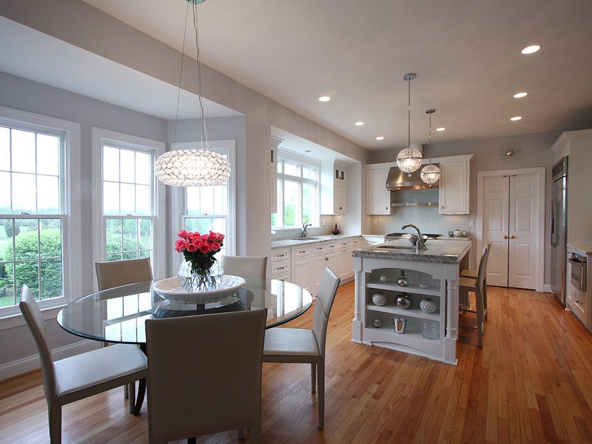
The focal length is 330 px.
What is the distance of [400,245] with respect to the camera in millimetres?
3694

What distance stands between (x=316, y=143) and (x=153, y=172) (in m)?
2.46

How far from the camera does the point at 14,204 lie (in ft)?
8.39

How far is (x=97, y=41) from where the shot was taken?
218 cm

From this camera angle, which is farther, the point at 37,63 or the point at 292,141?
the point at 292,141

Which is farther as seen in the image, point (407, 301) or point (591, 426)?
point (407, 301)

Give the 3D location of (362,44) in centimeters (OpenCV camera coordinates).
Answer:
(54, -146, 270)

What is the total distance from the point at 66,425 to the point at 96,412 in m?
0.17

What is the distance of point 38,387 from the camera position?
2358 millimetres

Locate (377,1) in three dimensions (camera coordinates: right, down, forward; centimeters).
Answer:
(53, -144, 215)

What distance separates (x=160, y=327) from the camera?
1182 mm

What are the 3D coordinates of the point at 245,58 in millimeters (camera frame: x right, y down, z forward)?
(-461, -1469, 2924)

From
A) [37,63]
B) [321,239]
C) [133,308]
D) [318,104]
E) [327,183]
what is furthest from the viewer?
[327,183]

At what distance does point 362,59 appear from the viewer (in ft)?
9.72

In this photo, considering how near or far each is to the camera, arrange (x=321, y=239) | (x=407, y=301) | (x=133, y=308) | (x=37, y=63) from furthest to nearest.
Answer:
(x=321, y=239) > (x=407, y=301) > (x=37, y=63) > (x=133, y=308)

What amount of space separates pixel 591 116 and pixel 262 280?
17.5 ft

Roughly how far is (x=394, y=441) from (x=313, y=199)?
4.91 metres

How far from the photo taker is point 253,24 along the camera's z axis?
240 centimetres

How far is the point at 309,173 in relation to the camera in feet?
21.0

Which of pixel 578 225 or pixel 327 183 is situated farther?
pixel 327 183

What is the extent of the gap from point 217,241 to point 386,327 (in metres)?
2.07

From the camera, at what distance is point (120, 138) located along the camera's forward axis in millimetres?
3220

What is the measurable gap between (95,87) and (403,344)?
3573 millimetres
